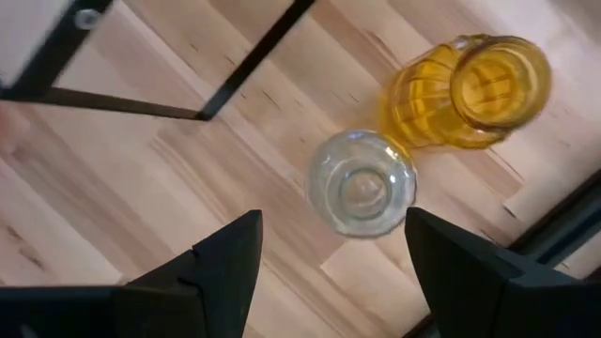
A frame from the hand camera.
Prompt: how much further back is the surface at (570,224) compared to the surface at (500,269)
Use m. Number only.
Response: 0.142

Prompt: What's the distance between the surface at (215,234) and the surface at (293,73)? Use m. Number only.
Response: 0.173

Prompt: How far away does the surface at (231,128) sit from the point where this was shot? Use m. Number only.
Response: 0.241

Prompt: between the surface at (435,66) and the surface at (215,234) which is further from camera
Response: surface at (435,66)

Prompt: Work out how far the surface at (435,66) is from the surface at (500,269). Use m. Number only.
Response: 0.100

Prompt: How far is the surface at (293,73) from me, looking through this camera? Use m. Number only.
Response: 0.231

Prompt: distance camera the surface at (367,78)
Use m. Number only.
Response: 0.226

Prompt: Tell me the distance between the surface at (367,78) and the surface at (570,224). Use m. Number only.
Response: 0.172

